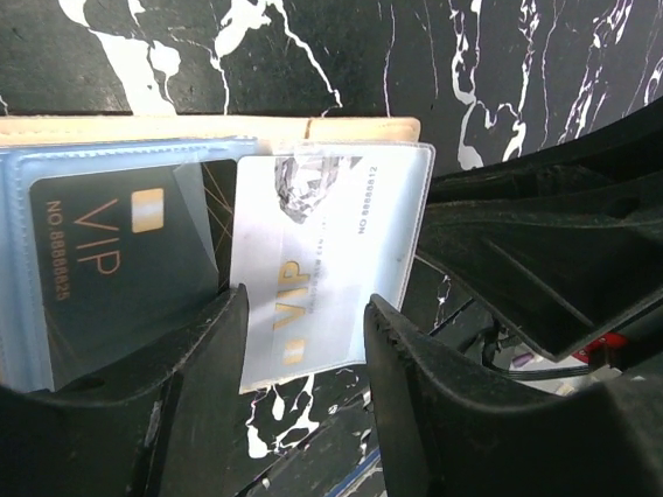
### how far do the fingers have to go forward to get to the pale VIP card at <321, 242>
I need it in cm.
2.2

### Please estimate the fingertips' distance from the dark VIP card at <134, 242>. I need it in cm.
5.7

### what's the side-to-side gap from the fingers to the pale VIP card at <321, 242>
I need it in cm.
right: 0.6

